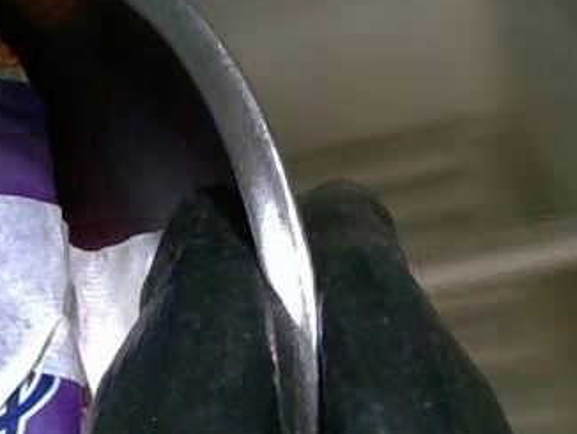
depth of the point at <287, 372>:
7 centimetres
the point at <110, 254> or the point at <462, 362> farther away:
the point at <110, 254>
the point at <223, 128> to the point at <462, 362> dist:
3 centimetres
depth at the point at <315, 385>:
7 centimetres
the point at <223, 128> observed depth:
8 centimetres
the point at <386, 241> depth (from camera):
8 centimetres
the point at <377, 367> distance from lens:
6 centimetres
